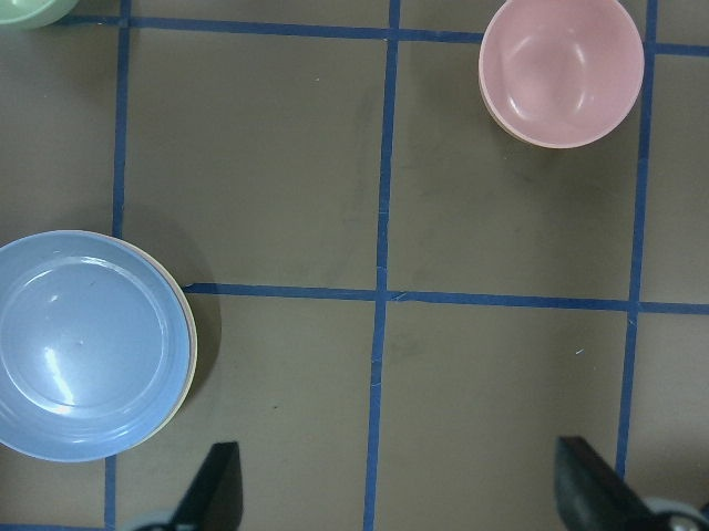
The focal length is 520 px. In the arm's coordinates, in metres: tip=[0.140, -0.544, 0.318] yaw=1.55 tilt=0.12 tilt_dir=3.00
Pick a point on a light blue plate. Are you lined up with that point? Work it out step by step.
Light blue plate: at (94, 329)
Where the gripper would land: (366, 331)
Offset right in the picture ≈ -0.249 m
Offset up in the picture ≈ 0.010 m
Picture right, in the arm's axes = (cos(yaw), sin(yaw)) = (cos(1.55), sin(1.55)) = (0.021, 1.000)
Picture up, in the arm's axes = (-sin(yaw), cos(yaw)) = (-1.000, 0.021)
Move = offset right × picture right + offset up × picture up = -0.249 × (0.021, 1.000) + 0.010 × (-1.000, 0.021) = (-0.015, -0.249) m
New position = tip + move = (0.140, -0.544) + (-0.015, -0.249) = (0.125, -0.793) m
Distance to move = √((-0.015)² + (-0.249)²) = 0.249 m
Lined up (within 0.02 m)? 0.249 ≥ 0.02, so no
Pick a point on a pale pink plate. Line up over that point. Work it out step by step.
Pale pink plate: at (562, 61)
Where the gripper would land: (366, 331)
Offset right in the picture ≈ 0.181 m
Offset up in the picture ≈ 0.242 m
Picture right, in the arm's axes = (cos(yaw), sin(yaw)) = (cos(1.55), sin(1.55)) = (0.021, 1.000)
Picture up, in the arm's axes = (-sin(yaw), cos(yaw)) = (-1.000, 0.021)
Move = offset right × picture right + offset up × picture up = 0.181 × (0.021, 1.000) + 0.242 × (-1.000, 0.021) = (-0.238, 0.186) m
New position = tip + move = (0.140, -0.544) + (-0.238, 0.186) = (-0.098, -0.358) m
Distance to move = √((-0.238)² + 0.186²) = 0.302 m
Lined up to begin with (within 0.02 m)? 0.302 ≥ 0.02, so no
